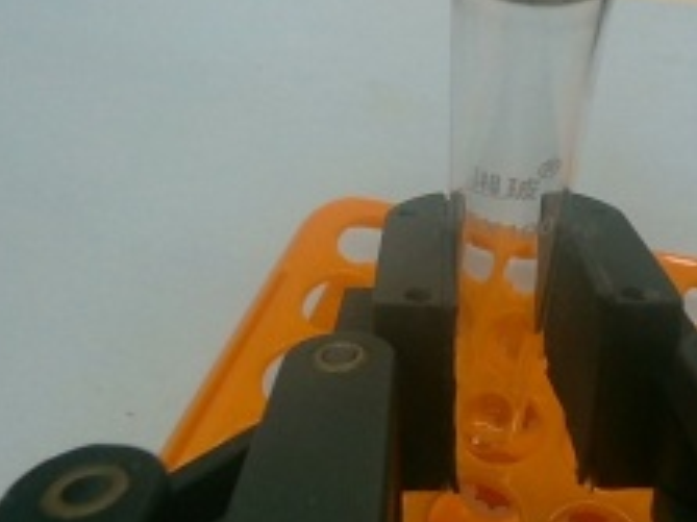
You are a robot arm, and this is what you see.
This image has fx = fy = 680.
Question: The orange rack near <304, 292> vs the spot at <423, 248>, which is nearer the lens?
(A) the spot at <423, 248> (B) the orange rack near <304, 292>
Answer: A

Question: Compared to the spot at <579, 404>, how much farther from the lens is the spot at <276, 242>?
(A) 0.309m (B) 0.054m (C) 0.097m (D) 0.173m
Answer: D

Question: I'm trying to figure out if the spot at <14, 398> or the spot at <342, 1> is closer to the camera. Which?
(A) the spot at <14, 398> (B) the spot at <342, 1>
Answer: A

